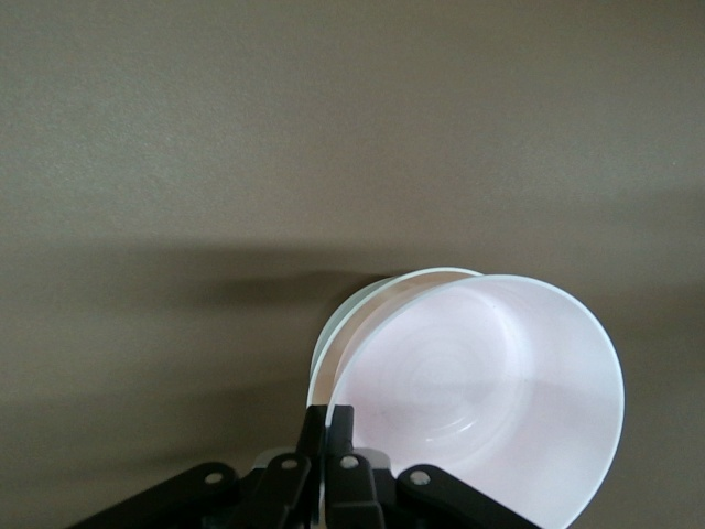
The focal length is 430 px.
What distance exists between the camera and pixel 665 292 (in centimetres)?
29.3

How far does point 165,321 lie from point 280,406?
0.232ft

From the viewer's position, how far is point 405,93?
0.214m

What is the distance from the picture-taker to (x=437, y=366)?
0.199m

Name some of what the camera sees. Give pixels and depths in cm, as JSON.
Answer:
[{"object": "white bowl", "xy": [355, 312], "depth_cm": 18.9}, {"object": "pale pink bowl", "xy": [486, 407], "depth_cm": 20.5}]

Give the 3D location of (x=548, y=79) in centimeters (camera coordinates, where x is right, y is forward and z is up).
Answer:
(10.8, 23.8, 10.7)

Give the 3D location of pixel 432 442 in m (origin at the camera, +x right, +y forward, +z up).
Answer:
(0.037, 0.204, -0.083)

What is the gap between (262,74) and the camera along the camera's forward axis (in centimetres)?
19.1

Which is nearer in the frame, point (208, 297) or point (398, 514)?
point (398, 514)

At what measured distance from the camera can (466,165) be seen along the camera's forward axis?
23.0cm

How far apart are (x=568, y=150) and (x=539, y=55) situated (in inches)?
2.21

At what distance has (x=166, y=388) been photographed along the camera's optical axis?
200 mm

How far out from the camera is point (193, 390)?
203 millimetres

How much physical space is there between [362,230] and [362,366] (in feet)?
0.223

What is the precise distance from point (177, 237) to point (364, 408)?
0.114 meters

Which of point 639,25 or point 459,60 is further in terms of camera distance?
point 639,25

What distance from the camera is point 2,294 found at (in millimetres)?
173

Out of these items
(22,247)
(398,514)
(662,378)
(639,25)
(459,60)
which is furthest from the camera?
(662,378)
